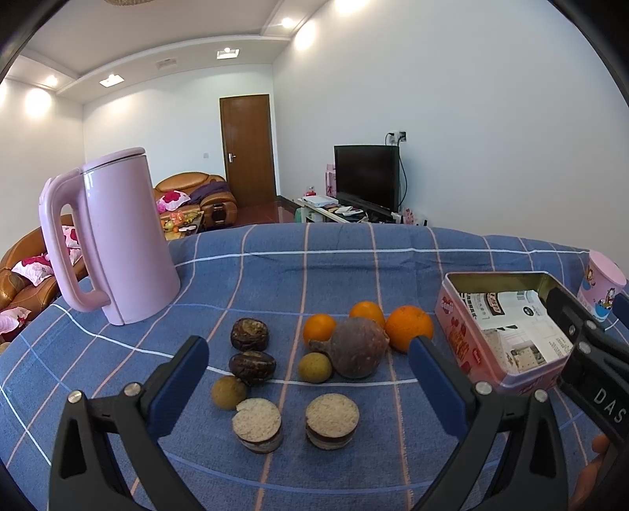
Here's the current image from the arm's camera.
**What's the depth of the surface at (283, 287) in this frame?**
About 30.1 centimetres.

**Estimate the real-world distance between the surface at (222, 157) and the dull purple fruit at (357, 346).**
About 423.8 centimetres.

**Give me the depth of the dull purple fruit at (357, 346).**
About 16.7 centimetres.

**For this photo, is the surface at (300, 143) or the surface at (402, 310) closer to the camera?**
The surface at (402, 310).

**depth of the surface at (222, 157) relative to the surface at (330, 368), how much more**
About 344.1 centimetres.

